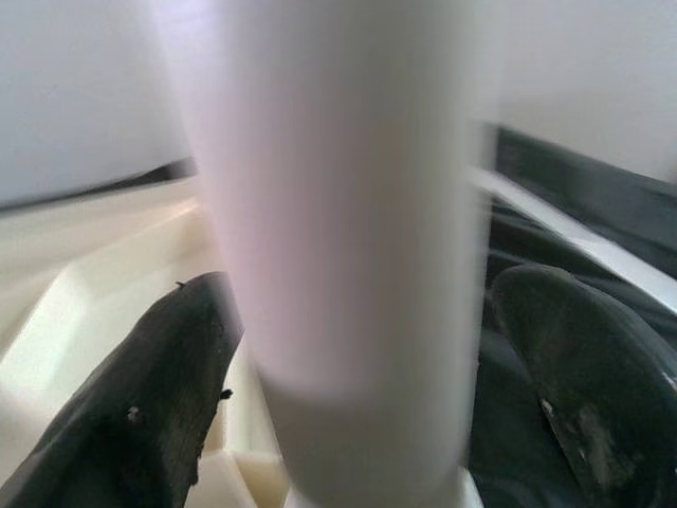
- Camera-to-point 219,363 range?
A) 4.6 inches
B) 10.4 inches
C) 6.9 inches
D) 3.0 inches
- D
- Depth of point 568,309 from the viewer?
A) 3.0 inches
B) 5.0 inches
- A
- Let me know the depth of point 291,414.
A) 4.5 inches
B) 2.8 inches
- B
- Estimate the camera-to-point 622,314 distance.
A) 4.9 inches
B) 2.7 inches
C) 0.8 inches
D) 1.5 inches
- B
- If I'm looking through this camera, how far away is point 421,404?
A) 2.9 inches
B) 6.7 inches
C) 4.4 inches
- A
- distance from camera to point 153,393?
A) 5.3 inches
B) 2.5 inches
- B
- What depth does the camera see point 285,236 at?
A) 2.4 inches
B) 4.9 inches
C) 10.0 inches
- A
